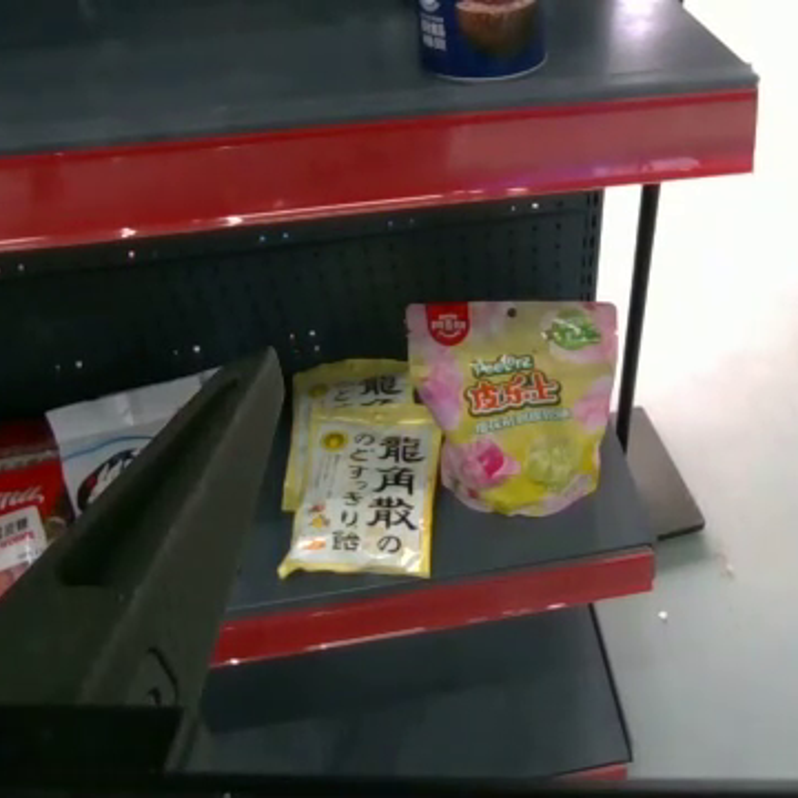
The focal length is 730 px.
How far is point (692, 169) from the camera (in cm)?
36.1
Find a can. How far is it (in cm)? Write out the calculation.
Position in the image: (486, 56)
Edges: (422, 41), (544, 41)
Apparent size = 544 - 422 = 122 px
Actual size ≈ 5.9 cm
Distance = focal length * actual size / apparent size = 730 * 5.9 / 122 = 35.3 cm
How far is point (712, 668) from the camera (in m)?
1.094
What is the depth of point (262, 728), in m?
0.942
